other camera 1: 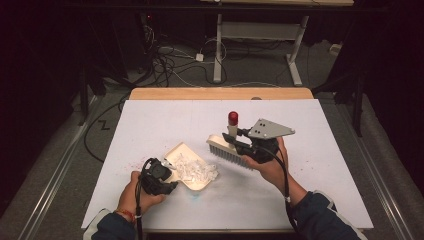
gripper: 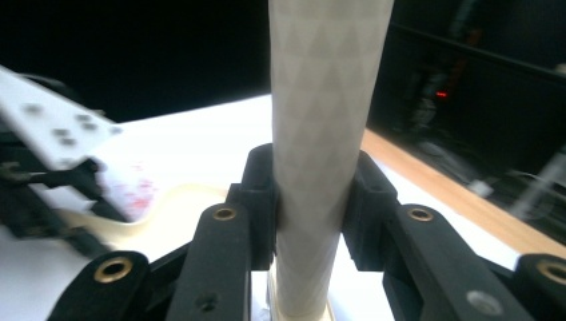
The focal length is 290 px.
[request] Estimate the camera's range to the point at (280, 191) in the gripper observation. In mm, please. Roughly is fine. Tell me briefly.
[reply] It's roughly 87mm from the lens.
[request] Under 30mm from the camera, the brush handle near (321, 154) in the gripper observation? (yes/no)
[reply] no
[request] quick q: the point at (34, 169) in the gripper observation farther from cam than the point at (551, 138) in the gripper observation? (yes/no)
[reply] no
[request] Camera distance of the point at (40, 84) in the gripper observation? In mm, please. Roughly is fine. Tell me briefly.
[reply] 212mm.
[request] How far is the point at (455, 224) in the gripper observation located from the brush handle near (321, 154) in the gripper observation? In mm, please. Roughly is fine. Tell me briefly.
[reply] Roughly 360mm.
